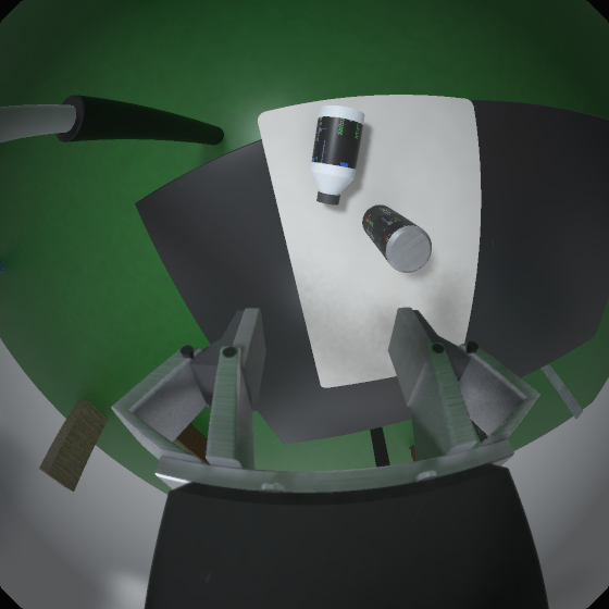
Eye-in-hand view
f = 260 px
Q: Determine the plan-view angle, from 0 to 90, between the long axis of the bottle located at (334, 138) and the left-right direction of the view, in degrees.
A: Around 82°
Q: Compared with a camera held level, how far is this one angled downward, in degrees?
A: Around 59°
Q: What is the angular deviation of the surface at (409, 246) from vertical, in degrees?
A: Around 90°
